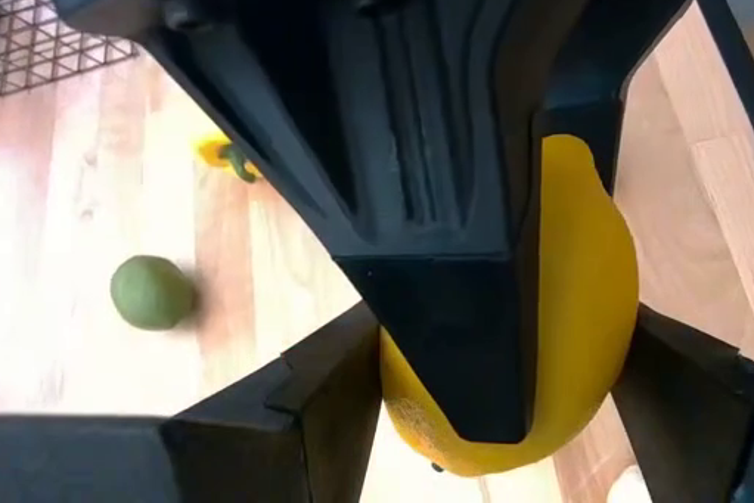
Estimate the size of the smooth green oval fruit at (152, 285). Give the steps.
Physical span ≈ 5.1 cm
Edge pixels: (152, 257), (152, 329)
Apparent span = 329 - 257 = 72 px
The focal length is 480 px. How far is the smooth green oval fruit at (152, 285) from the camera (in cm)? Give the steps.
Depth = focal length * physical span / apparent span = 480 * 5.1 / 72 = 34.0 cm
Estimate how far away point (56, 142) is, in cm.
43.3
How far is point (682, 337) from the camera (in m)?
0.081
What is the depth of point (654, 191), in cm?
32.4
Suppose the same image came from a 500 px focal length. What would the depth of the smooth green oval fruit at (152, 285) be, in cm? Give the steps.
Depth = focal length * physical span / apparent span = 500 * 5.1 / 72 = 35.4 cm
